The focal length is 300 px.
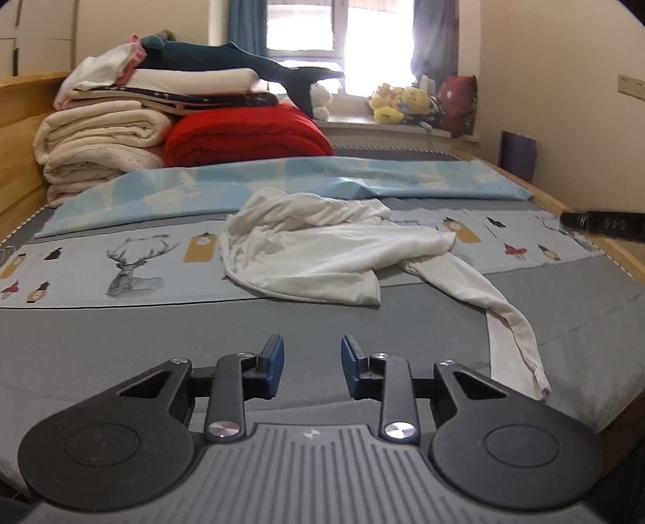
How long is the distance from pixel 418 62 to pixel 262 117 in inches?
59.52

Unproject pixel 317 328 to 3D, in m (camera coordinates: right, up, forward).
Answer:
(0.002, -0.079, 0.426)

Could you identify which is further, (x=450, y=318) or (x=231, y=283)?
(x=231, y=283)

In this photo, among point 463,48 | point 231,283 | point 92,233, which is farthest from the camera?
point 463,48

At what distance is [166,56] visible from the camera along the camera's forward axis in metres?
0.84

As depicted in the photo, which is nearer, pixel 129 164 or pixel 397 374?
pixel 397 374

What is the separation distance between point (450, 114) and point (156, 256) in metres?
1.64

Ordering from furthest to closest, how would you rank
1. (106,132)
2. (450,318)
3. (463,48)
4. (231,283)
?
(463,48), (106,132), (231,283), (450,318)

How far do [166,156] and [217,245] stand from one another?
0.49m

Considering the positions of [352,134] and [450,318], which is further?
[352,134]

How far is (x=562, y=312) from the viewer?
17.04 inches

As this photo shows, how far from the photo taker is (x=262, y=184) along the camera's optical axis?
34.16 inches

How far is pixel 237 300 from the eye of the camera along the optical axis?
476 millimetres

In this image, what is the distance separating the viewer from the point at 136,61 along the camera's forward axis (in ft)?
2.56

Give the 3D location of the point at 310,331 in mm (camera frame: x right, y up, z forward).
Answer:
(-8, -83, 419)

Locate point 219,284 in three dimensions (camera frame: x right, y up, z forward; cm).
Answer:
(-16.9, -2.1, 51.0)

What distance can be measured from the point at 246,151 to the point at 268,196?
1.247 ft

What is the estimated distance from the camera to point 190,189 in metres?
0.84

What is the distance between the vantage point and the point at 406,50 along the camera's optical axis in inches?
71.21

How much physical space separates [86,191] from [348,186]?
0.89 metres

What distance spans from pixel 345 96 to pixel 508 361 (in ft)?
7.17

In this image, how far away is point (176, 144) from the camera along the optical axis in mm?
847

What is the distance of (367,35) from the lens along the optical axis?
177.8cm
